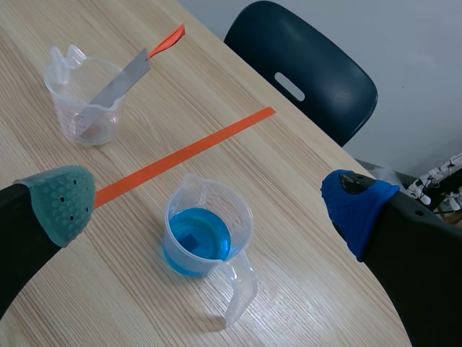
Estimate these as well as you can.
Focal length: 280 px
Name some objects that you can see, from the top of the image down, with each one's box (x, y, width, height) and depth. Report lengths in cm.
1. dark blue plastic chair: [225, 1, 153, 145], 68.4 cm
2. clear plastic measuring cup: [43, 46, 82, 99], 36.7 cm
3. orange tape strip: [94, 107, 181, 102], 37.4 cm
4. clear plastic measuring cup: [162, 174, 95, 153], 31.9 cm

